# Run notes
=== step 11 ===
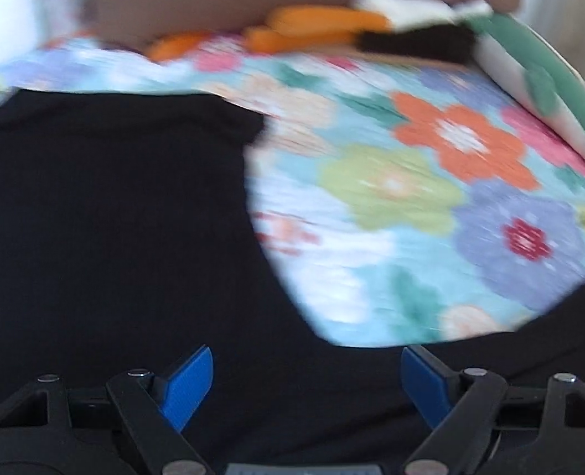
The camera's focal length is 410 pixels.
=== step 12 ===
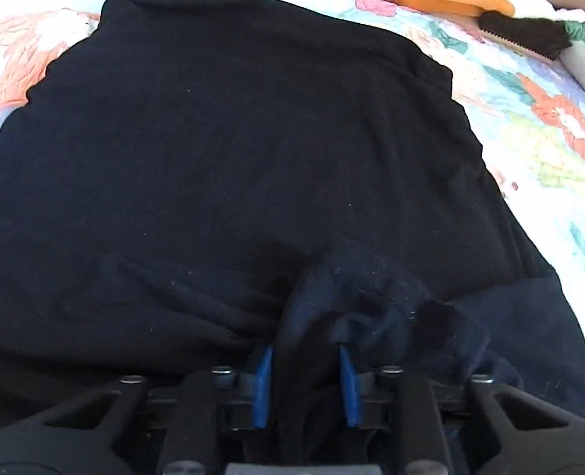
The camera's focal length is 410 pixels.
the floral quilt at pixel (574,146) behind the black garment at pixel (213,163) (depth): 182mm
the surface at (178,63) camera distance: 251mm
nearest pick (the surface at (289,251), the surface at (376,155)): The surface at (289,251)
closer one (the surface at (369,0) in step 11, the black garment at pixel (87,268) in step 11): The black garment at pixel (87,268) in step 11
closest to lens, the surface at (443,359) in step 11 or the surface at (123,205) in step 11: The surface at (443,359) in step 11
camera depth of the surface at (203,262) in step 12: 176mm
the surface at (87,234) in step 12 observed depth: 168mm
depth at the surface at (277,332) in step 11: 233mm
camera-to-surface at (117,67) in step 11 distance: 424mm
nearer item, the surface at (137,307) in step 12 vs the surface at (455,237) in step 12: The surface at (137,307) in step 12
